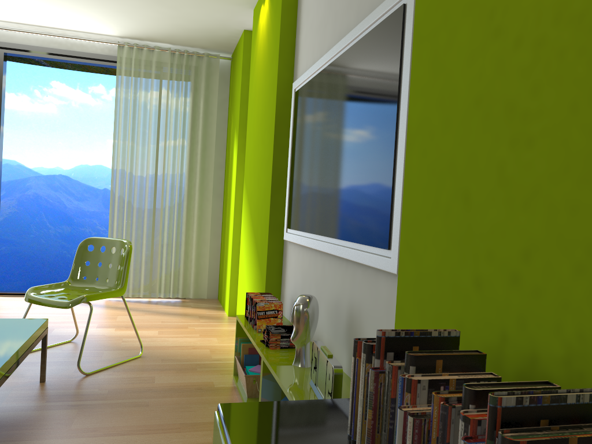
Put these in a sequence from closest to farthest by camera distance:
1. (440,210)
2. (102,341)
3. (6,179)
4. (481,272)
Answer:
(481,272), (440,210), (102,341), (6,179)

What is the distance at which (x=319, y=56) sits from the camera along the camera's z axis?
2642 mm

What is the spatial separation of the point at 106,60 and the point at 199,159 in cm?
136

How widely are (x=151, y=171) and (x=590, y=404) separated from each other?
16.4 ft

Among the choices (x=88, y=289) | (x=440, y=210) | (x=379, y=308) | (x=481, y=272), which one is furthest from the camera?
(x=88, y=289)

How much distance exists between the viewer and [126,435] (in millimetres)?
2237

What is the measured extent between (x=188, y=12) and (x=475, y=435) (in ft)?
14.3

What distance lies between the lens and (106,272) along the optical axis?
3435 millimetres

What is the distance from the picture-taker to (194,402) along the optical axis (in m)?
2.65

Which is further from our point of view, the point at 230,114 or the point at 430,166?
the point at 230,114

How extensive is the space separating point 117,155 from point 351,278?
3839mm

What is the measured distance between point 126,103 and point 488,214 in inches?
188

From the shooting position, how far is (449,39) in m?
1.23

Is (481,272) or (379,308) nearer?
(481,272)

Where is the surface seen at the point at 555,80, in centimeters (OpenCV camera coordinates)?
(45, -24, 89)

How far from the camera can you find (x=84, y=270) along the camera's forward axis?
3479mm

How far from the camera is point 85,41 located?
5.16 meters

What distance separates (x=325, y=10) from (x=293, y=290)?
151 cm

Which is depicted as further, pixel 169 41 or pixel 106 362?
pixel 169 41

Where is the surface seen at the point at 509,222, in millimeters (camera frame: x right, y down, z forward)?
(411, 2, 987)

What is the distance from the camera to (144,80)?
5190mm

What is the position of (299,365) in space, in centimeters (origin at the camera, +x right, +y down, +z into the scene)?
(1, 59, 212)

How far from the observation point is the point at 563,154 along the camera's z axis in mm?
863
